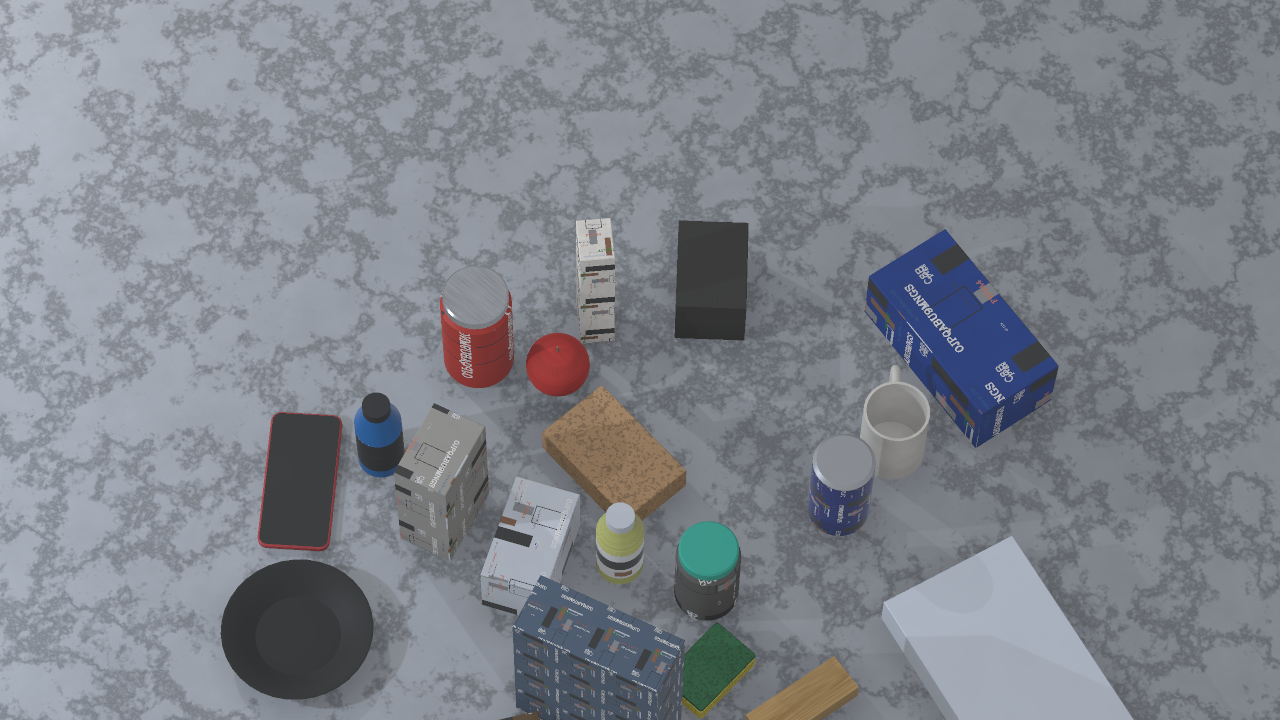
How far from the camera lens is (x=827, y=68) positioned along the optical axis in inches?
180.23

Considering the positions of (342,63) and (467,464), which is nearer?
(467,464)

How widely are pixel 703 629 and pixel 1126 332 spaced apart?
0.586 metres

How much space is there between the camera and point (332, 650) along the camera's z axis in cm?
424.2

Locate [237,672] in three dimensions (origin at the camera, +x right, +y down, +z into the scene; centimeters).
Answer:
(-41.9, 32.5, 421.1)

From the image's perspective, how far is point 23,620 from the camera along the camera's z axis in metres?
4.259

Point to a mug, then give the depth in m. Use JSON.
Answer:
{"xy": [896, 426], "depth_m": 4.368}

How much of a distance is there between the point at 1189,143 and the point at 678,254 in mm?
609

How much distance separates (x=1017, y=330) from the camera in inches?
170.59

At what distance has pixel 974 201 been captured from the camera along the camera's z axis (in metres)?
4.501

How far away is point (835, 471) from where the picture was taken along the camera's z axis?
4.212m

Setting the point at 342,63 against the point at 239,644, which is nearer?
the point at 239,644

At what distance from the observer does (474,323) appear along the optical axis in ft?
13.963

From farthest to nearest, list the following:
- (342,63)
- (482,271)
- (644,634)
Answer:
(342,63)
(482,271)
(644,634)

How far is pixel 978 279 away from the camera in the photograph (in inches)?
171.69

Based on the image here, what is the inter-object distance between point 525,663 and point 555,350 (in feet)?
1.310

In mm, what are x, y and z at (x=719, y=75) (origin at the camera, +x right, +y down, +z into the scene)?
(90, -322, 4572)

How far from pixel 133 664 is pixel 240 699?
0.120 meters
